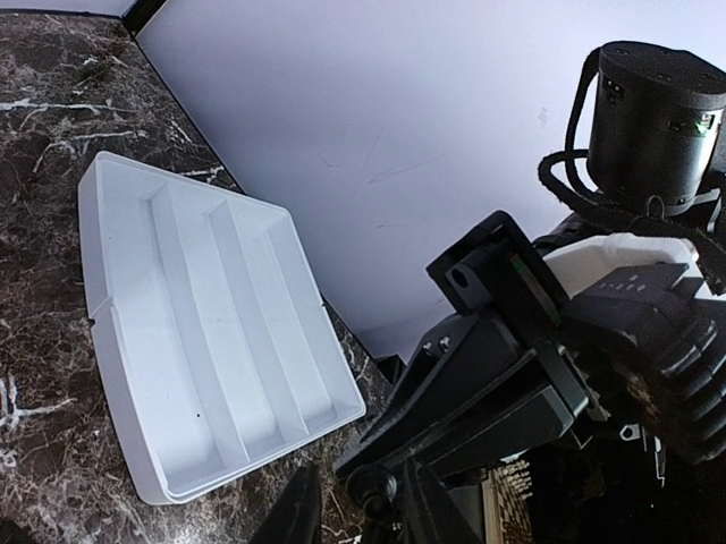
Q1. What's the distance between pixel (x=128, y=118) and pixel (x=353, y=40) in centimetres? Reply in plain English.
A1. The segment joining pixel (x=128, y=118) and pixel (x=353, y=40) has a length of 30.4 centimetres.

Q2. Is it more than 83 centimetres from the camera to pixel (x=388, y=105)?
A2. No

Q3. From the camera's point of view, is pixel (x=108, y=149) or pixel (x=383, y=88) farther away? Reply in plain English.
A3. Of the pair pixel (x=383, y=88) and pixel (x=108, y=149), the one farther out is pixel (x=383, y=88).

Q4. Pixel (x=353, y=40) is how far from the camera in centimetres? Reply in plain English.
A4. Along the camera's viewing axis, pixel (x=353, y=40) is 46.0 centimetres out.

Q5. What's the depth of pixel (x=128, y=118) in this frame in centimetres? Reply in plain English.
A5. The range from the camera to pixel (x=128, y=118) is 36.6 centimetres.

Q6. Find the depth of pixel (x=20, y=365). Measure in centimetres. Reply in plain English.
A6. The camera is separated from pixel (x=20, y=365) by 18.0 centimetres.

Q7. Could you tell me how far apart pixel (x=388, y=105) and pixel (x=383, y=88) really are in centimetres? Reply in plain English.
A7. The Euclidean distance from pixel (x=388, y=105) to pixel (x=383, y=88) measures 2.4 centimetres.

